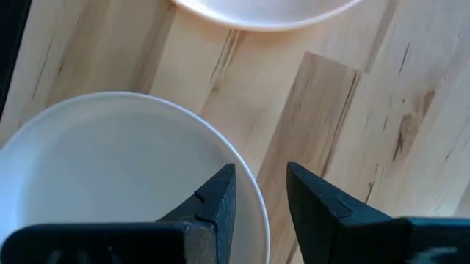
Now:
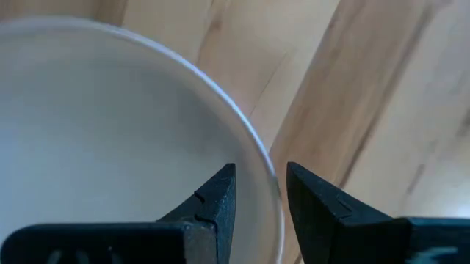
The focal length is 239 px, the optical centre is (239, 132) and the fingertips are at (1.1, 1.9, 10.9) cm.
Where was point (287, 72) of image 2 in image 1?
[266, 120]
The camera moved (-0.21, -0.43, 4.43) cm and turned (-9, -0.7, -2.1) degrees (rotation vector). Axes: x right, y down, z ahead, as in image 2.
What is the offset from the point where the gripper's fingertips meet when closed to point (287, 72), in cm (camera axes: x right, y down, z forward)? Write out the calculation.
In image 1: (266, 120)
Lens distortion: small
Corrected for the turn = (266, 120) rotated by (9, 0.7, 2.1) degrees = (271, 83)
Parallax in x = 271 - 287 = -16 px
Pixels from centre = 271 - 239 = 32 px
Depth = (focal length × move right - pixels from centre × move ahead) / parallax = (239 × (-0.21) - 32 × 4.43) / (-16) = (-50.19 - 141.76) / (-16) = -191.95 / (-16) = 12.0 cm
Right of the camera = (x - centre x) × depth / focal length = (287 - 239) × 12.0 / 239 = 2.4 cm
Down from the camera = (y - centre y) × depth / focal length = (72 - 132) × 12.0 / 239 = -3.0 cm
Offset = (right, down, depth) - fingertips = (2.4, -3.0, 12.0) - (1.1, 1.9, 10.9) = (1.3, -4.9, 1.1) cm
Between the fingers? no
